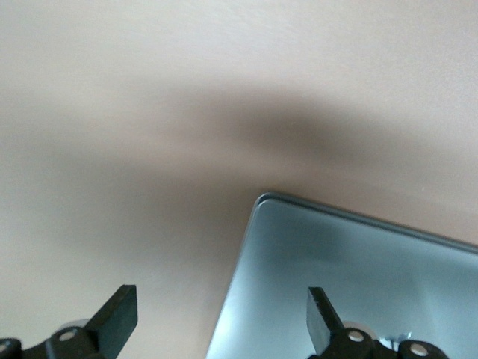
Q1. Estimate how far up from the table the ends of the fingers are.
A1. approx. 6.9 cm

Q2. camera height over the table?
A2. approx. 19.5 cm

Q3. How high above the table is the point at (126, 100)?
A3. approx. 0.0 cm

